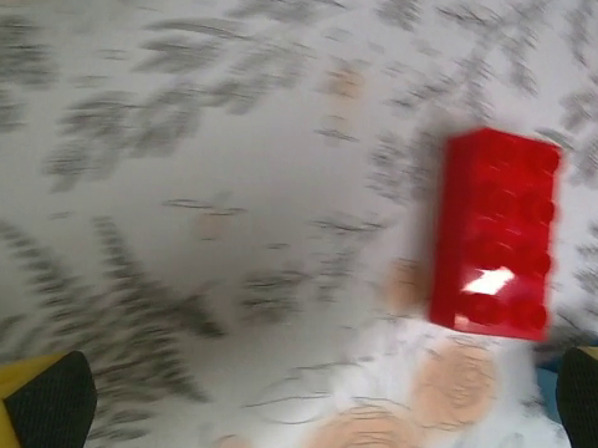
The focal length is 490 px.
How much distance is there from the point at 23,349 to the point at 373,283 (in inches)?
4.04

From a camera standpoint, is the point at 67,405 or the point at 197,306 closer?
the point at 67,405

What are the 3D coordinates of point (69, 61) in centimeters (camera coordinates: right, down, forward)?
(-6.7, -4.7, 13.9)

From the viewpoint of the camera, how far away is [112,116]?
0.464 feet

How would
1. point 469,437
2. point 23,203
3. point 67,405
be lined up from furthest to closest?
point 469,437 → point 23,203 → point 67,405

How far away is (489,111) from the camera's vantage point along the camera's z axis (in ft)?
0.558

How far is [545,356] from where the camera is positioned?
17.2 centimetres

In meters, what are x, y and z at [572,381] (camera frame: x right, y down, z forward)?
(0.051, 0.029, 0.089)

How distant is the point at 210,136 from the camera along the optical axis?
14.8cm

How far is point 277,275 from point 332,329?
2.4 centimetres

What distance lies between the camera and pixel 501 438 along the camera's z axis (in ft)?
0.546

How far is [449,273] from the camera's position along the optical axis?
15.2 centimetres

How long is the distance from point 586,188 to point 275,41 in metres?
0.128

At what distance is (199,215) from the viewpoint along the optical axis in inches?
5.75

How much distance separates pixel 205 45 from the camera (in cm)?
14.8

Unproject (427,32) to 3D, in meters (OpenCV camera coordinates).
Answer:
(0.045, -0.067, 0.166)

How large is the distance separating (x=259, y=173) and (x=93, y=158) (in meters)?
0.048

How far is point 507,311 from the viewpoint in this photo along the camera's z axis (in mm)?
146

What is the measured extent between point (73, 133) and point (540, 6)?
172 mm

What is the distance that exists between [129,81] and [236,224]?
53 mm

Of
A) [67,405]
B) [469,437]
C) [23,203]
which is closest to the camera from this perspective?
[67,405]

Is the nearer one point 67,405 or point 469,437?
point 67,405

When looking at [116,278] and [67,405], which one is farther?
[116,278]
